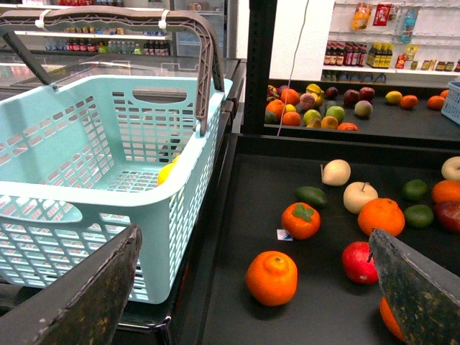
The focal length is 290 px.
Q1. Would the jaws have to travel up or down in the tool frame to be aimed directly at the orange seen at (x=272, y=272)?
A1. down

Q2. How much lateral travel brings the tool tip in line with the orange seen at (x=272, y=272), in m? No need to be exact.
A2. 0.06 m to the right

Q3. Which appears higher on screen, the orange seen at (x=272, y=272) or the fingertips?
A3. the fingertips

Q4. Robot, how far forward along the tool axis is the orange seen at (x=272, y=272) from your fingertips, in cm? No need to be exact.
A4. 26 cm

